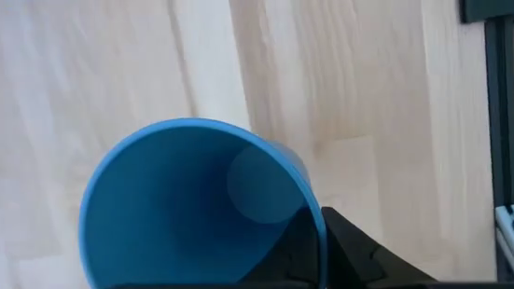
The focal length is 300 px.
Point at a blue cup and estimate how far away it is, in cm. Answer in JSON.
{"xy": [198, 192], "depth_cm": 15.5}
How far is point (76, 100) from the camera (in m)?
0.240
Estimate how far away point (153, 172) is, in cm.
11.7
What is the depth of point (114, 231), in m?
0.105
